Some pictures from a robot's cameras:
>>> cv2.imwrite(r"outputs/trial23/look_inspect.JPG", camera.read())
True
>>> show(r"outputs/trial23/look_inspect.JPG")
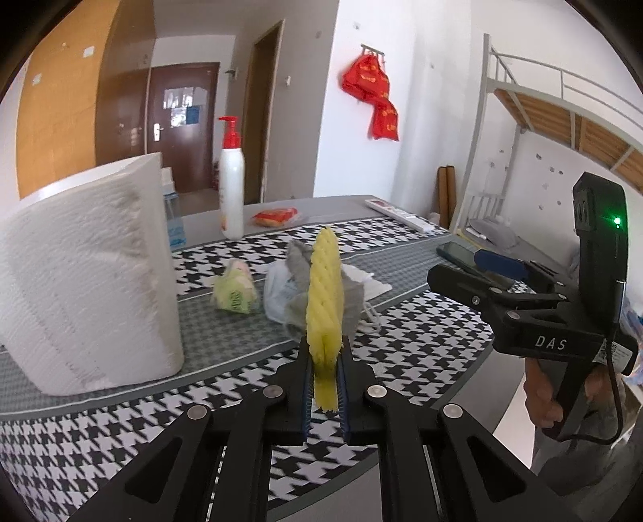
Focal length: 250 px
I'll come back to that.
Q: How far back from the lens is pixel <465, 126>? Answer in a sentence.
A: Pixel <465, 126> has a depth from the camera of 187 centimetres.
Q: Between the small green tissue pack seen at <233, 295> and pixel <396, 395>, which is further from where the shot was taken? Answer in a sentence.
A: For pixel <396, 395> versus the small green tissue pack seen at <233, 295>, the deeper object is the small green tissue pack seen at <233, 295>.
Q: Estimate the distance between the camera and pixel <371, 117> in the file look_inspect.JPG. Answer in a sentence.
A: Relative to the camera, pixel <371, 117> in the file look_inspect.JPG sits at a depth of 135 centimetres.
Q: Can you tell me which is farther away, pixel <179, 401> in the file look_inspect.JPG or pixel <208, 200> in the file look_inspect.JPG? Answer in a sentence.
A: Measured from the camera, the farther of pixel <179, 401> in the file look_inspect.JPG and pixel <208, 200> in the file look_inspect.JPG is pixel <208, 200> in the file look_inspect.JPG.
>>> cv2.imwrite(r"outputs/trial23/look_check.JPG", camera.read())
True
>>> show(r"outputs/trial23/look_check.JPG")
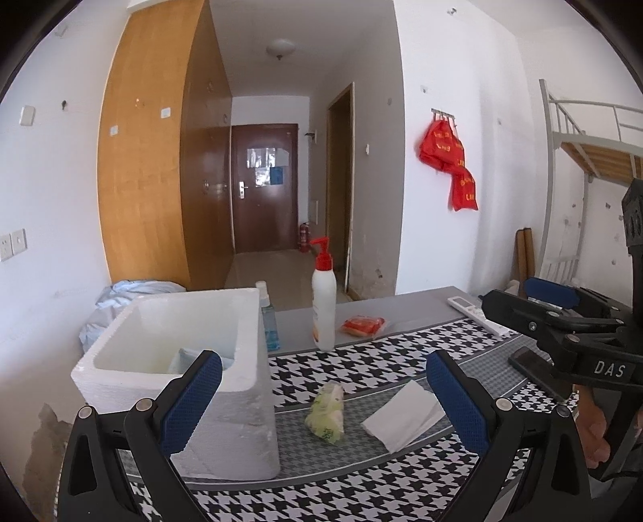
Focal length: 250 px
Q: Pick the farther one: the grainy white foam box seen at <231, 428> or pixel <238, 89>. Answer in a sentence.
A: Comparing the grainy white foam box seen at <231, 428> with pixel <238, 89>, the object at greater depth is pixel <238, 89>.
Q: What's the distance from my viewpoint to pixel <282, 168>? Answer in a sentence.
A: In this image, the depth of pixel <282, 168> is roughly 347 centimetres.
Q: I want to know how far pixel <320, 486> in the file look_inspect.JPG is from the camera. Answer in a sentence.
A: The distance from the camera to pixel <320, 486> in the file look_inspect.JPG is 12 centimetres.
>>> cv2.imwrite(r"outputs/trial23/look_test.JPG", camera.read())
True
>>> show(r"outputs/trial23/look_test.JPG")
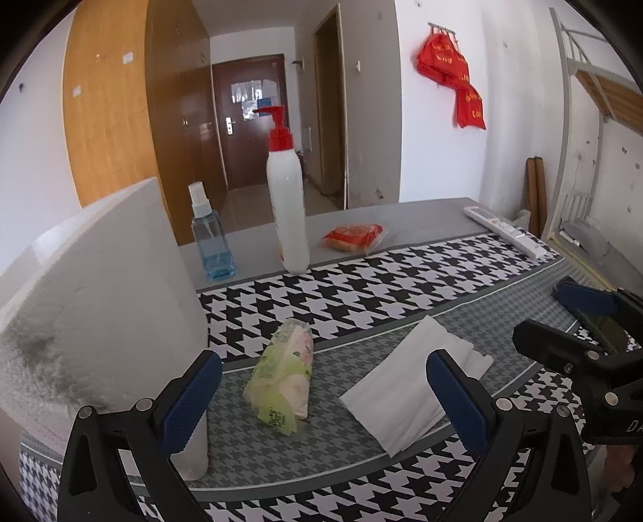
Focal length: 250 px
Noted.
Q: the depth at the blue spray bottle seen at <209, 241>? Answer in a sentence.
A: The distance between the lens and the blue spray bottle seen at <209, 241> is 28 centimetres.
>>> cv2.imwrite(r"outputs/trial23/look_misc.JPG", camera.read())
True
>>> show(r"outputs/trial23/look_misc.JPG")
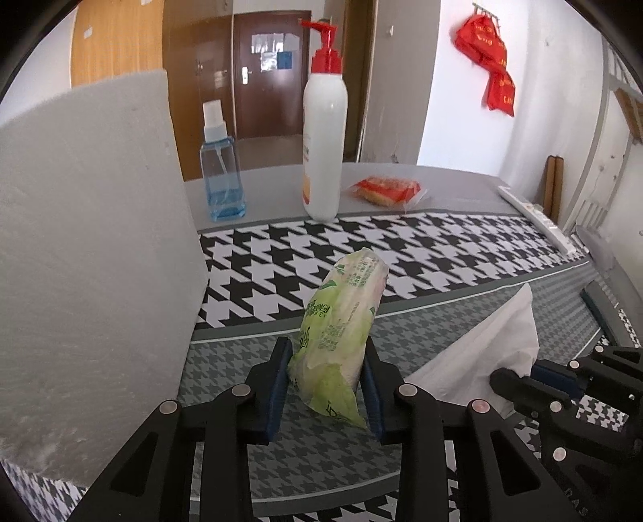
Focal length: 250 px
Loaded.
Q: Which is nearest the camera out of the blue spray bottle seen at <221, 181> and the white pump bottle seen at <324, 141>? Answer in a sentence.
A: Of the blue spray bottle seen at <221, 181> and the white pump bottle seen at <324, 141>, nearest the camera position is the white pump bottle.
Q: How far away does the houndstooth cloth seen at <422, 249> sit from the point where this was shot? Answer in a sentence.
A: Measured from the camera, the houndstooth cloth seen at <422, 249> is 23 centimetres away.
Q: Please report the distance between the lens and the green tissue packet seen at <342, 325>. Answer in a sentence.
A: The green tissue packet seen at <342, 325> lies at roughly 10 centimetres from the camera.
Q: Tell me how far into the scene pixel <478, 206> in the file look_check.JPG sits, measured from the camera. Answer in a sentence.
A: The distance from the camera to pixel <478, 206> in the file look_check.JPG comes out to 151 centimetres.
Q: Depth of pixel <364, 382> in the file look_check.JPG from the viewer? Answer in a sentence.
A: In camera coordinates, pixel <364, 382> in the file look_check.JPG has a depth of 36 centimetres.
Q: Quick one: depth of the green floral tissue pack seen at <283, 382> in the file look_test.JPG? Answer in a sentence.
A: The range from the camera to the green floral tissue pack seen at <283, 382> in the file look_test.JPG is 15 centimetres.
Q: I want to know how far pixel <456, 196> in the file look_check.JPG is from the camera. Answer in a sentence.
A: The picture puts pixel <456, 196> in the file look_check.JPG at a depth of 137 centimetres.
